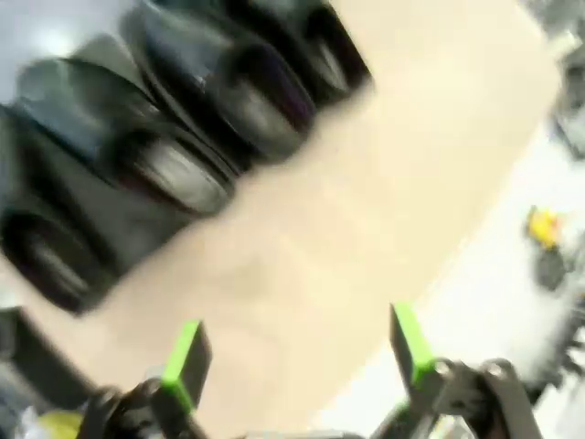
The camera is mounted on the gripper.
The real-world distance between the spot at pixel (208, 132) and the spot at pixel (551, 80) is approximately 853 mm.
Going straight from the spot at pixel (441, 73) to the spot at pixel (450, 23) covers 143 mm.
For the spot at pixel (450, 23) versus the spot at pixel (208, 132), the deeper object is the spot at pixel (450, 23).
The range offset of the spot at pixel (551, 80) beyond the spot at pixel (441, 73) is 105 mm.
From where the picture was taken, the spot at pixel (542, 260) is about 714 mm away.
